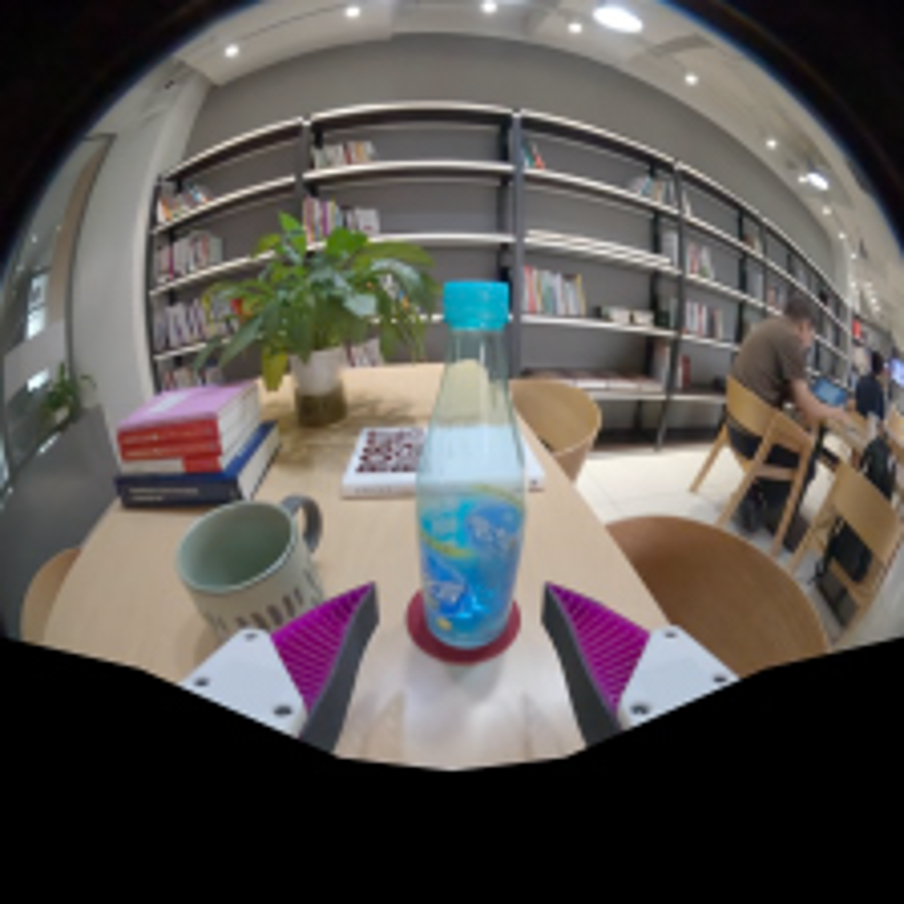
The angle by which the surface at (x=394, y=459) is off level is 1 deg.
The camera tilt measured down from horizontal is 27 deg.
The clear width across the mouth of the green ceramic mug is 8.9 cm.
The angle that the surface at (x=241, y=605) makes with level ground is 87 deg.
